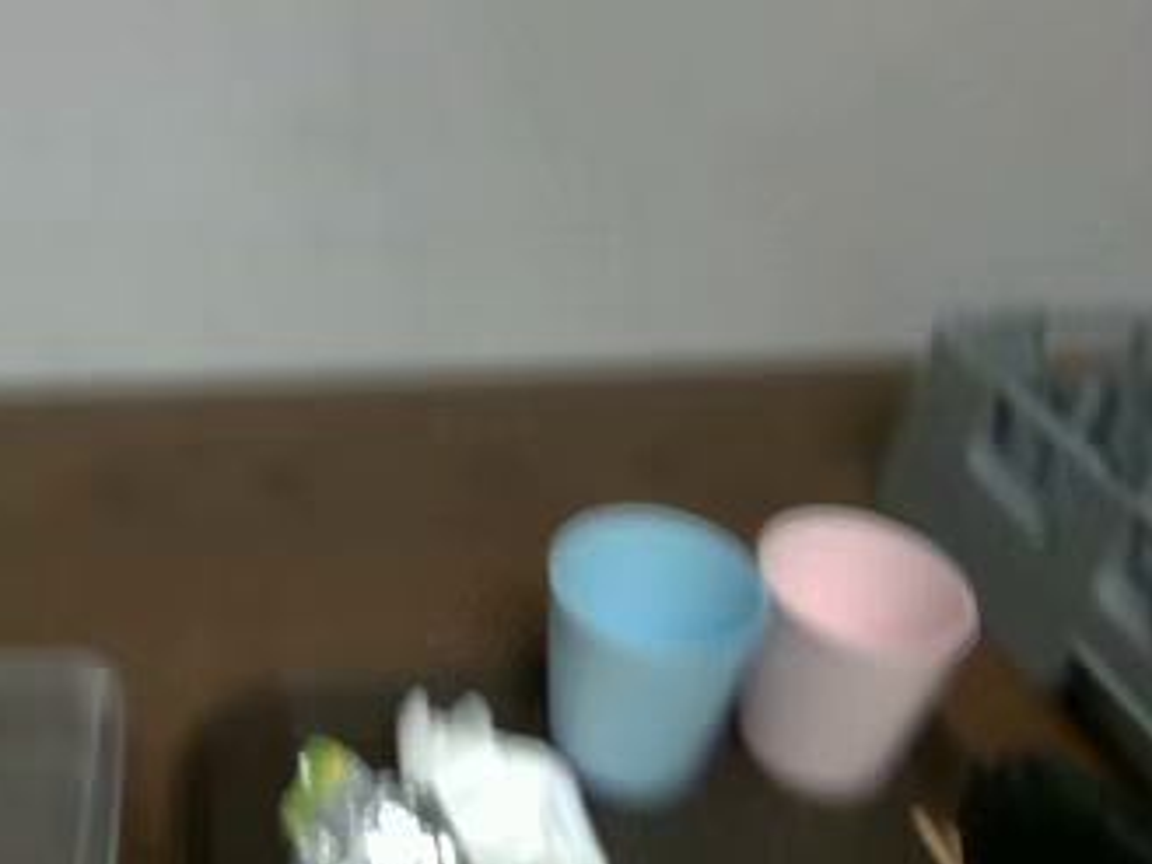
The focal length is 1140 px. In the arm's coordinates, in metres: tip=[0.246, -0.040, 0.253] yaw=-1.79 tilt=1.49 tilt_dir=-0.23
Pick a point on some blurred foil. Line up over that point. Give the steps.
Blurred foil: at (376, 858)
Spot straight below the gripper: below the image
Gap right in the image ≈ 0.002 m
Gap up in the image ≈ 0.167 m
Image right, in the arm's axes = (cos(yaw), sin(yaw)) = (cos(-1.79), sin(-1.79)) = (-0.217, -0.976)
Image up, in the arm's axes = (-sin(yaw), cos(yaw)) = (0.976, -0.217)
Move = gap right × image right + gap up × image up = 0.002 × (-0.217, -0.976) + 0.167 × (0.976, -0.217) = (0.163, -0.038) m
Target = tip + move = (0.246, -0.040) + (0.163, -0.038) = (0.409, -0.078) m
Distance to move = √(0.163² + (-0.038)²) = 0.167 m
Lined up before the move (within 0.02 m)? 0.167 ≥ 0.02, so no
